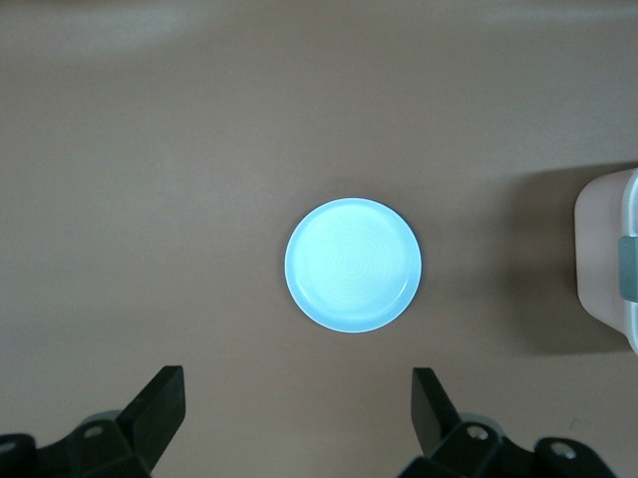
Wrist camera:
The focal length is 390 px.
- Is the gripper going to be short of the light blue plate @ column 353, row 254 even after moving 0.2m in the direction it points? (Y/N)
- Y
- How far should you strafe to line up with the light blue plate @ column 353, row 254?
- Maybe 53mm right.
